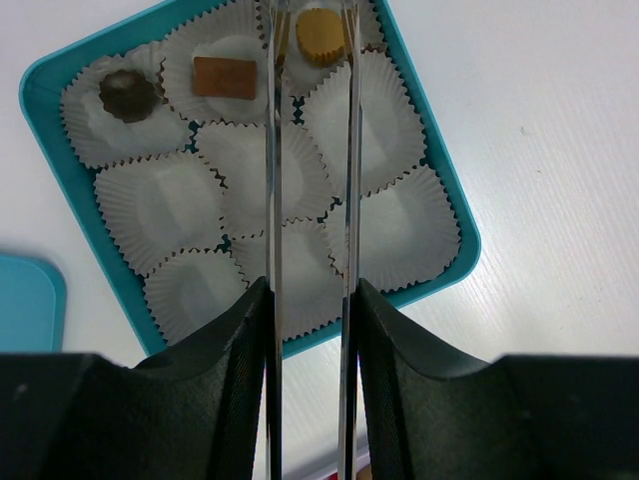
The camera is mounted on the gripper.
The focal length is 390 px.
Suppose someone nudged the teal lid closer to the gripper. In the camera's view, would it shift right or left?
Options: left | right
right

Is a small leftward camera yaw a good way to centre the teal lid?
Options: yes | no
yes

